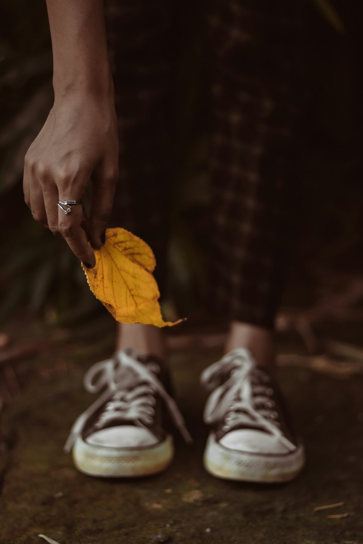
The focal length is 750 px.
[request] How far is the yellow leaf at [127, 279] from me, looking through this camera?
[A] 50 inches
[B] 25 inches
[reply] [B]
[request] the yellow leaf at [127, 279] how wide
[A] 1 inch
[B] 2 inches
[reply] [B]
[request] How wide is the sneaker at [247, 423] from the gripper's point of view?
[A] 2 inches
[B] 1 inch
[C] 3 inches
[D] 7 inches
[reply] [C]
